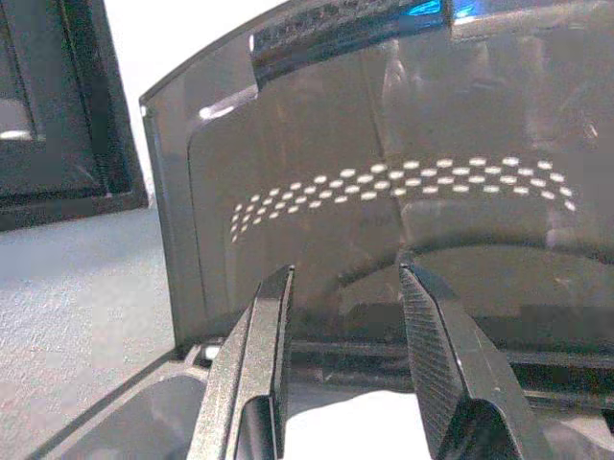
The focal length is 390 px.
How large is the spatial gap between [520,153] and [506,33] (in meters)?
0.084

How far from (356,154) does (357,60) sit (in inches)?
2.98

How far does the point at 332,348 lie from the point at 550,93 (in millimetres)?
263

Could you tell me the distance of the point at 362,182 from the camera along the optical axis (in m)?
0.336

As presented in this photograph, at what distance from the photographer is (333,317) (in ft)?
1.193

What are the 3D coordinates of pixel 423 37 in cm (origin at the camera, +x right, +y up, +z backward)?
(8.5, 14.0, -29.1)

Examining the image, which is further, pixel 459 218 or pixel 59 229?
pixel 59 229

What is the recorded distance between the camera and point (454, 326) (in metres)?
0.081

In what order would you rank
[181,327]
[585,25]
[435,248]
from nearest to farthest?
[585,25], [435,248], [181,327]

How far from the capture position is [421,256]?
327mm

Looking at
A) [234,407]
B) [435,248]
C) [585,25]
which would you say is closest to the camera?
[234,407]

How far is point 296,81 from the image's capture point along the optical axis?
34.2 cm

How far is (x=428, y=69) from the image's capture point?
295mm

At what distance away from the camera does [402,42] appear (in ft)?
0.979

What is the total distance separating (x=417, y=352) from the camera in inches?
3.69

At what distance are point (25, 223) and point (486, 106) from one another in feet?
1.589

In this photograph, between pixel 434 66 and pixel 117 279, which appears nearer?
pixel 434 66

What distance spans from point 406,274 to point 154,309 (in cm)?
55.8

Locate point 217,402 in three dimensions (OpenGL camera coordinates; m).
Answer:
(-0.016, -0.032, -0.068)

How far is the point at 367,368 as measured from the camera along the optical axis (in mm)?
330

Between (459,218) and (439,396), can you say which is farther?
(459,218)

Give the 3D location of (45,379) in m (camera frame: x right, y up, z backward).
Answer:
(-0.303, -0.177, -0.439)

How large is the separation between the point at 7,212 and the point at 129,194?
15.4cm
